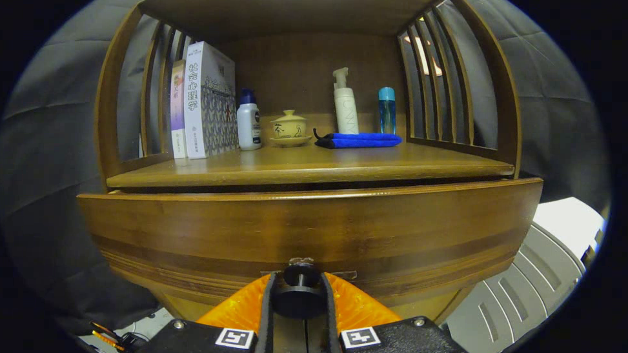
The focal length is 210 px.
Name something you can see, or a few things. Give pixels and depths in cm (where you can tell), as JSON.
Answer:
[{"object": "folded blue cloth", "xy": [359, 140], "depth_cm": 34.9}, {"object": "small white bottle", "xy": [248, 121], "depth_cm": 36.4}, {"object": "countertop stand books", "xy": [205, 101], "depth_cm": 29.9}, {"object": "lidded tea cup", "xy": [290, 127], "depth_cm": 38.3}, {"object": "white ribbed panel", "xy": [524, 282]}, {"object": "blue bottle", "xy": [387, 111], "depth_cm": 40.7}]

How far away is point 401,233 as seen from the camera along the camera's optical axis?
0.140 metres

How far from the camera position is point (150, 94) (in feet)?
0.843

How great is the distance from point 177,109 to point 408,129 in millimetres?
528

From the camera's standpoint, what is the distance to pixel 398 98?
1.604ft

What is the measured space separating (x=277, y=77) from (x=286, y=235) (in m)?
0.475

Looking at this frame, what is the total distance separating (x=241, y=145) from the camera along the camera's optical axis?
376 mm

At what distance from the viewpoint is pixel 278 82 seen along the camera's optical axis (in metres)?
0.475

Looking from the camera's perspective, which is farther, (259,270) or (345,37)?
(345,37)

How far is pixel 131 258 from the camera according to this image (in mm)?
149

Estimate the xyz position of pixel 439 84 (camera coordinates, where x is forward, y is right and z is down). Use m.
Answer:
(0.324, 0.252, -0.211)

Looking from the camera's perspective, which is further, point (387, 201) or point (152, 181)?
point (152, 181)

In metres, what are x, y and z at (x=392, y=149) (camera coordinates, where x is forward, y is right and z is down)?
(0.320, 0.126, -0.051)

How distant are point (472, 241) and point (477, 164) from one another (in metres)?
0.107

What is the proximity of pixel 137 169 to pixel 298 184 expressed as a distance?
0.266 m

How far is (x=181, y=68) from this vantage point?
30.1cm

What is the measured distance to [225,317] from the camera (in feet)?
0.238

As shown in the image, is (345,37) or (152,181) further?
(345,37)
